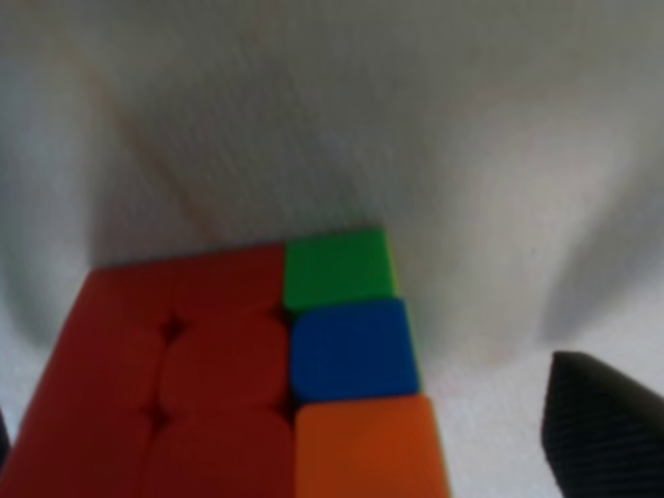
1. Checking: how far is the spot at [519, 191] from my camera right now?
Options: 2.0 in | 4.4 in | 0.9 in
4.4 in
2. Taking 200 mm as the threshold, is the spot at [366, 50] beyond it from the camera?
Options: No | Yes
No
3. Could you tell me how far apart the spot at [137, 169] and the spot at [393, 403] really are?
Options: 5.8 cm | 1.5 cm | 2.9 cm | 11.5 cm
5.8 cm
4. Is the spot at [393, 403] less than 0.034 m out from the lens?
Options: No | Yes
No
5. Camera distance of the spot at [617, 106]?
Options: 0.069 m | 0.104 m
0.104 m
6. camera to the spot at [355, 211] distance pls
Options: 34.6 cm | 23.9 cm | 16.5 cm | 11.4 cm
11.4 cm
